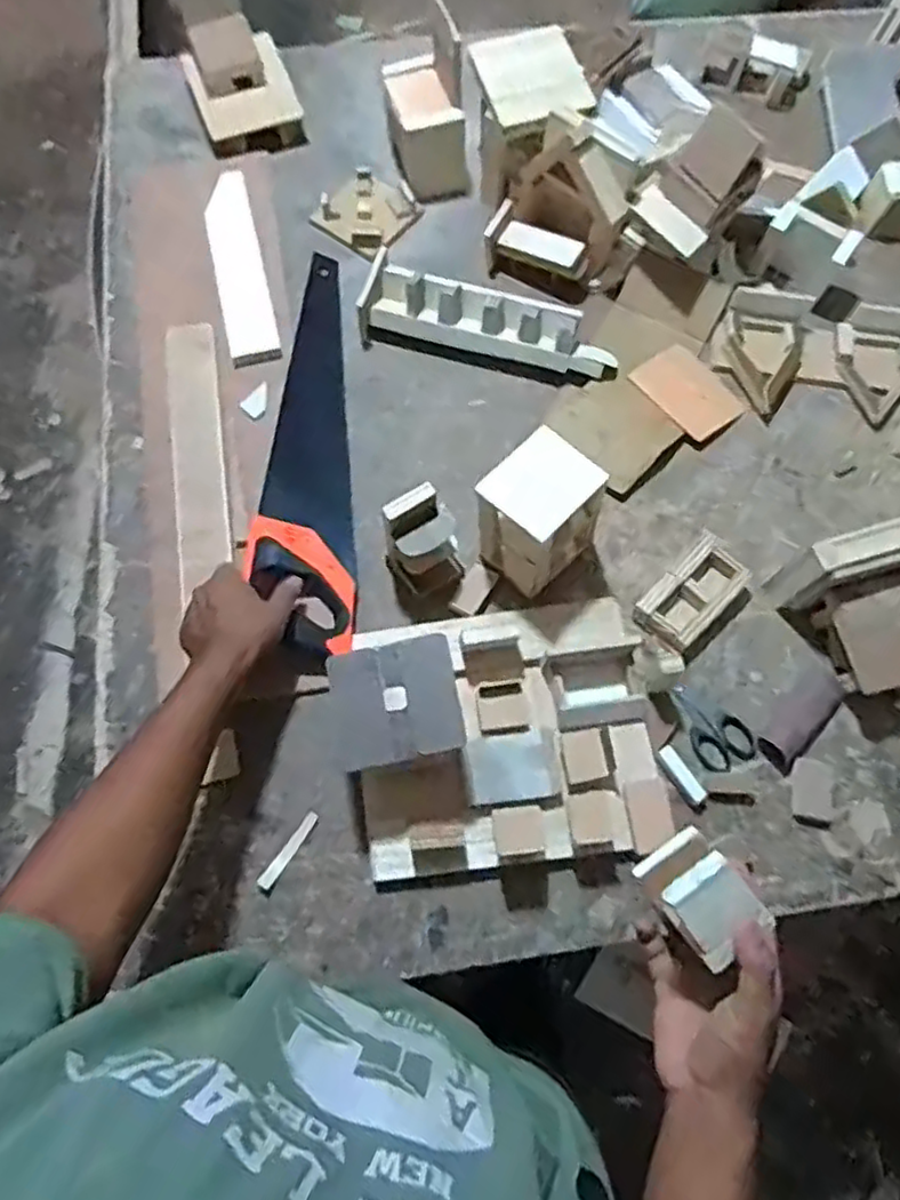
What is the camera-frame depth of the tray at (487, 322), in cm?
87.6
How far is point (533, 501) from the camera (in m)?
0.702
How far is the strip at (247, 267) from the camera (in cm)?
91.8
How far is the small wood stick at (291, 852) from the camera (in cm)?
69.7
